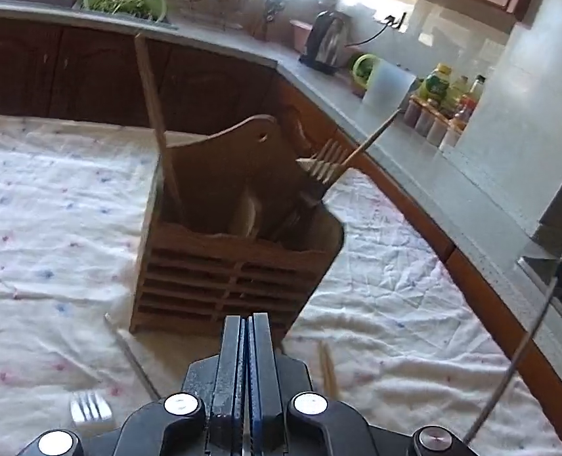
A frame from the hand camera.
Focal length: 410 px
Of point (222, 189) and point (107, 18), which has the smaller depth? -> Point (222, 189)
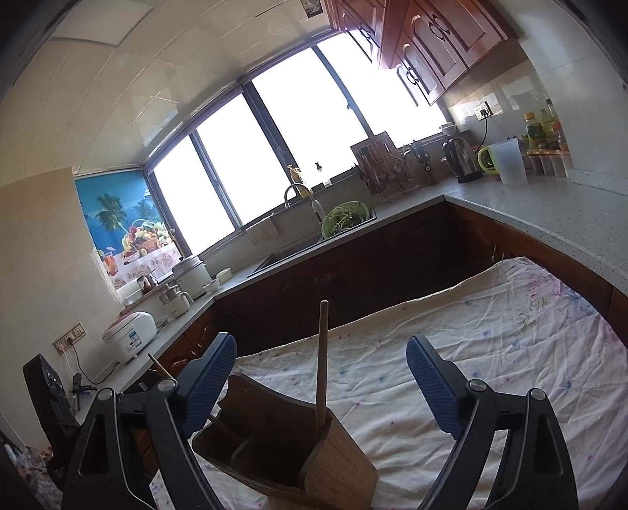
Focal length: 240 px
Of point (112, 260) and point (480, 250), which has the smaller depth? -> Point (480, 250)
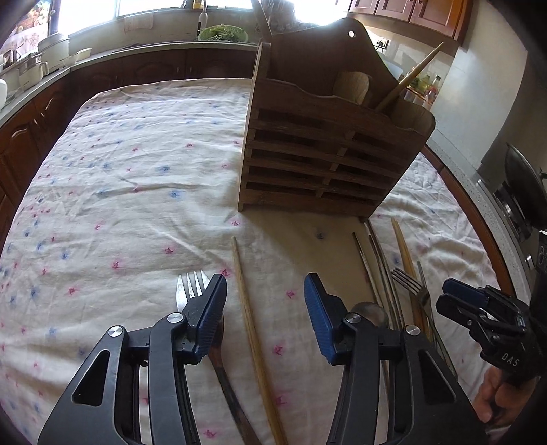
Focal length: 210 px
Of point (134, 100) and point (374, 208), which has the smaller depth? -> Point (374, 208)
